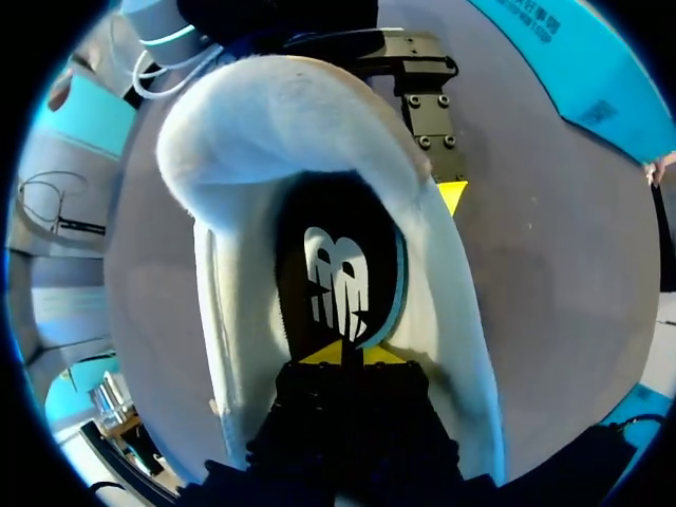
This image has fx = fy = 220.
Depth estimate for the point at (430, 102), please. 77 millimetres.
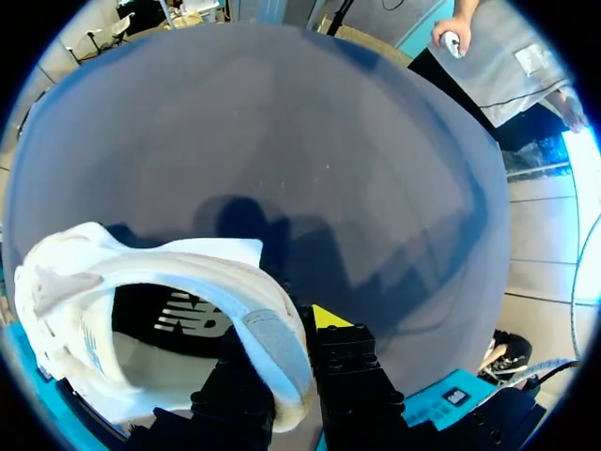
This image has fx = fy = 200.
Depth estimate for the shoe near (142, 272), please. 73 millimetres.
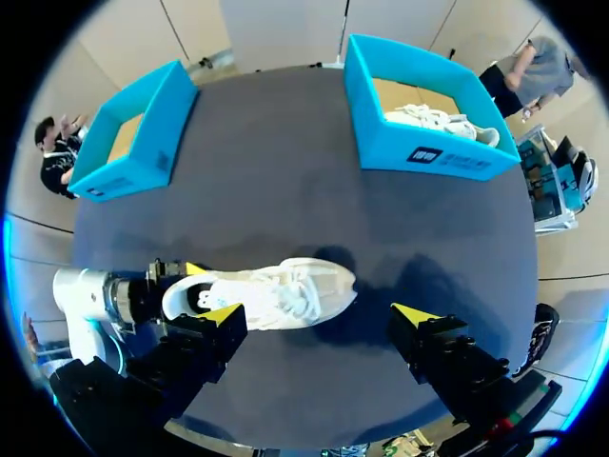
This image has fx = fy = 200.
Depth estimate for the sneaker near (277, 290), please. 230 millimetres.
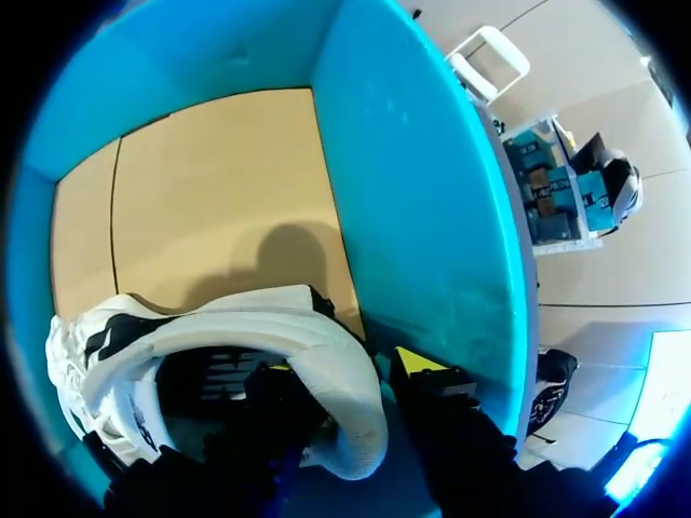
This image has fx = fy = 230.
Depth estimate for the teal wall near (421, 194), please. 86 millimetres.
